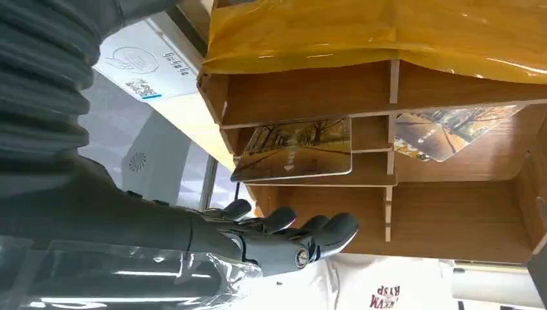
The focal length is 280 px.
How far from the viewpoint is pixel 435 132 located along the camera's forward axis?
193mm

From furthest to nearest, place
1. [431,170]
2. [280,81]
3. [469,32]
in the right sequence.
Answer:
[431,170], [280,81], [469,32]

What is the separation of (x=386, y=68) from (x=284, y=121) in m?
0.061

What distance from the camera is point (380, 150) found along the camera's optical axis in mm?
156

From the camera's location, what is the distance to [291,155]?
0.428ft

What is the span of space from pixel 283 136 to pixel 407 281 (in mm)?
756

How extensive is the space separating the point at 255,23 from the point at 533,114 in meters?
0.179

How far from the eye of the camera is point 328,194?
0.254 metres

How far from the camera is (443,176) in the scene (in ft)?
0.740

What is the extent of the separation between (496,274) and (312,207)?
114.51 inches

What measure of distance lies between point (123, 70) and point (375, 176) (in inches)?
7.80

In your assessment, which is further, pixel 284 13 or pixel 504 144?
pixel 504 144

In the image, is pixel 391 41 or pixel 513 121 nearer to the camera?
pixel 391 41

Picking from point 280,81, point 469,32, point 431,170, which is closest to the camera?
point 469,32

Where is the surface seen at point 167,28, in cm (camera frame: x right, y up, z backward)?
(-6.7, 8.0, -17.3)

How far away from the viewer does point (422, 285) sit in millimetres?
731

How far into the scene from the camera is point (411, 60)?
0.402ft

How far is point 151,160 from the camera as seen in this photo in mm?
1262

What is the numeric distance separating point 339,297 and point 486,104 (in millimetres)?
729

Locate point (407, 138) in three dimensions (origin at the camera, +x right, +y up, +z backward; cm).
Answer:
(9.7, 1.3, -20.1)

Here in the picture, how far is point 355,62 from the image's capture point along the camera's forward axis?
130mm

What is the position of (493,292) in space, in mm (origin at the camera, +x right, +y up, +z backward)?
(1811, -1118, -2284)
